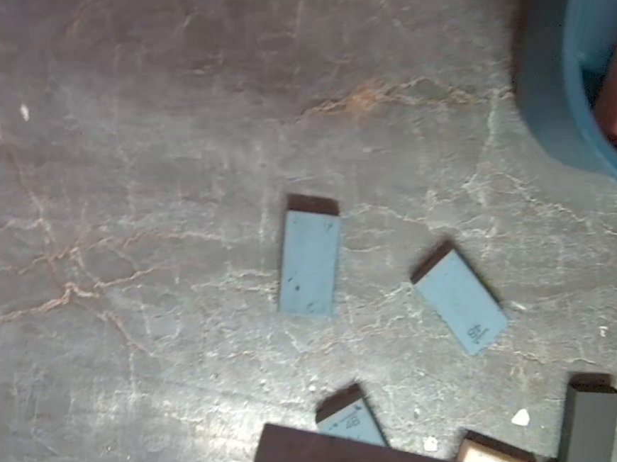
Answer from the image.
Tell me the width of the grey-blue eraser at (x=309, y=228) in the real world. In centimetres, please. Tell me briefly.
The real-world width of the grey-blue eraser at (x=309, y=228) is close to 2.4 centimetres.
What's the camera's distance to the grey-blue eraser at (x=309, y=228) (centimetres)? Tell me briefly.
Along the camera's viewing axis, the grey-blue eraser at (x=309, y=228) is 21.2 centimetres out.
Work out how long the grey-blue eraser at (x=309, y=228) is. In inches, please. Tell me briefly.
Lengthwise, the grey-blue eraser at (x=309, y=228) comes in at around 1.7 inches.
